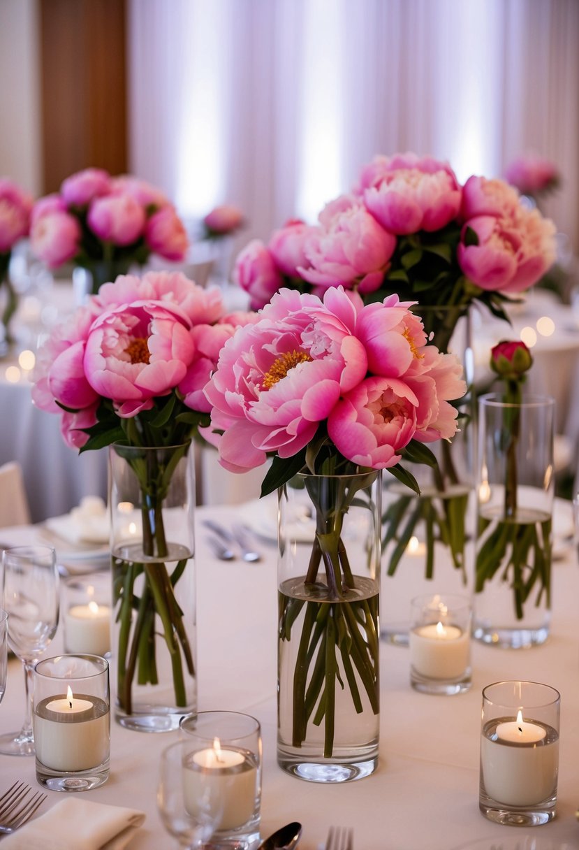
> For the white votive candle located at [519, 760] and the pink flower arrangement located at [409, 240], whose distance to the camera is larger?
The pink flower arrangement.
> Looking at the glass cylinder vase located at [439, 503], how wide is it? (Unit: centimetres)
9.3cm.
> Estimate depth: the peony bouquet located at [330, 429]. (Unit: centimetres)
123.0cm.
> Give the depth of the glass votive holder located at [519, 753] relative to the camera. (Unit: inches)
49.3in.
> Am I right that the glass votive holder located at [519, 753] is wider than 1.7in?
Yes.
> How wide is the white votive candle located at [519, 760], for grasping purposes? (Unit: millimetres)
62mm.
